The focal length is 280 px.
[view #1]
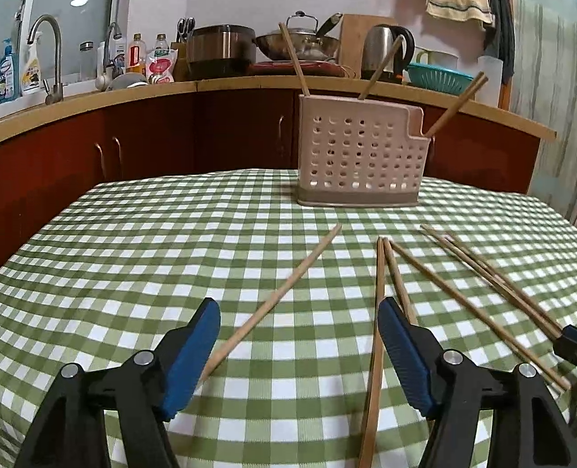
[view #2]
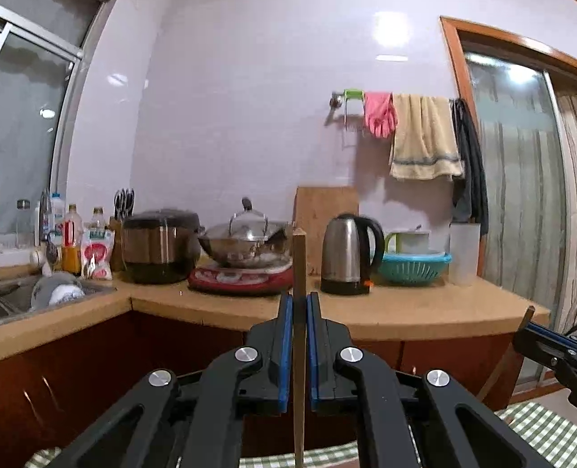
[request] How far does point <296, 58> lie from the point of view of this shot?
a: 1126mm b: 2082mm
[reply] a
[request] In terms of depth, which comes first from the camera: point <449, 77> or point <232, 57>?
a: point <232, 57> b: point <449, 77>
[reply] b
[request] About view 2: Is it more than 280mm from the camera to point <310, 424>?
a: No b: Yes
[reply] b
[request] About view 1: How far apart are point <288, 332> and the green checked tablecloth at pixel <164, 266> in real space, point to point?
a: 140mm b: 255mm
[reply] a
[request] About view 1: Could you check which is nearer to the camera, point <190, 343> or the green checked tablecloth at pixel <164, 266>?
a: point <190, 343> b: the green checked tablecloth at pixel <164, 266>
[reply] a
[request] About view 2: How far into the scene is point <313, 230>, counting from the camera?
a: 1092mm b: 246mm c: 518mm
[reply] a
